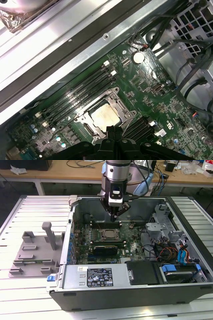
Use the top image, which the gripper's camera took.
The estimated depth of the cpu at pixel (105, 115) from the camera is 24.3 centimetres.
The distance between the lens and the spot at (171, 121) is 25.8 centimetres.
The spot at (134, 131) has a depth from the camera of 25.1 centimetres.
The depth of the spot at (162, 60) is 26.5 centimetres.
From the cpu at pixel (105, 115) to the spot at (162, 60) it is 15.8 centimetres.
